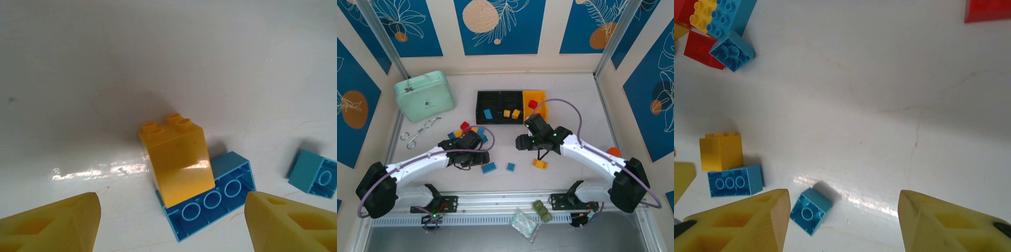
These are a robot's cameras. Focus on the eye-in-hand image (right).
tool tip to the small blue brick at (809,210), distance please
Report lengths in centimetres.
13.2
